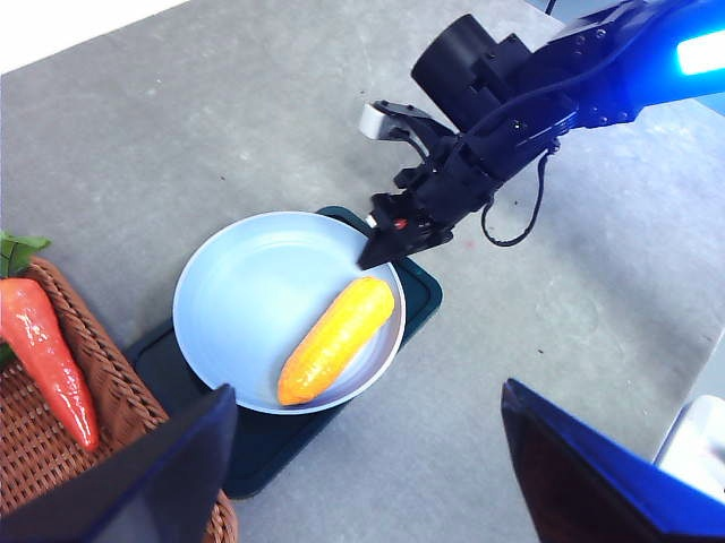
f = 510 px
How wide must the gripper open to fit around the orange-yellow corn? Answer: 45 millimetres
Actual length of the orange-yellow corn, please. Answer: 142 millimetres
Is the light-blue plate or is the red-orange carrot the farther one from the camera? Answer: the light-blue plate
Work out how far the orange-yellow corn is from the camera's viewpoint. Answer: 443 millimetres
